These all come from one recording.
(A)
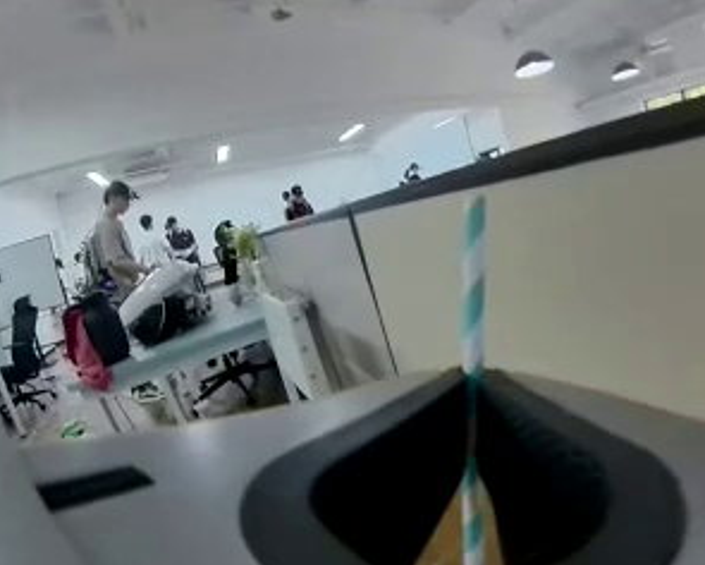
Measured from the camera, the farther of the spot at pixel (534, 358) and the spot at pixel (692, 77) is the spot at pixel (692, 77).
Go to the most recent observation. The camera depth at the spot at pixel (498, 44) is 428cm.
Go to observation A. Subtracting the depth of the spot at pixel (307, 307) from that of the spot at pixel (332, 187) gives 413cm.
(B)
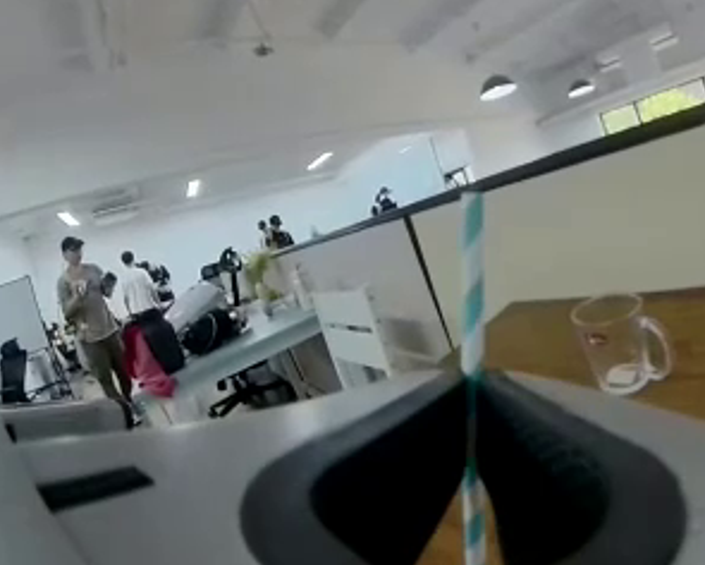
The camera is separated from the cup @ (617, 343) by 31cm.
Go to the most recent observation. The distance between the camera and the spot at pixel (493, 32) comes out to 419cm.
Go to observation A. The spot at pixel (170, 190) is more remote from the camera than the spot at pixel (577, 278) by 504cm.
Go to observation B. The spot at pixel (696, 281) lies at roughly 40cm from the camera.
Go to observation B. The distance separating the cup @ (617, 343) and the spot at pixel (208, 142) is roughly 440cm.
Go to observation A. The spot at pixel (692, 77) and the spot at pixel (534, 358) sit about 605cm from each other.
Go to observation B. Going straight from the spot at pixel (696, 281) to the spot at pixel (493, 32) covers 547cm.
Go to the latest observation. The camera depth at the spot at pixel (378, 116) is 455cm.
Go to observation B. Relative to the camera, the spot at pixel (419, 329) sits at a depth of 114cm.
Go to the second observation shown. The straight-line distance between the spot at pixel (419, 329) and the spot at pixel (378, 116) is 414cm.
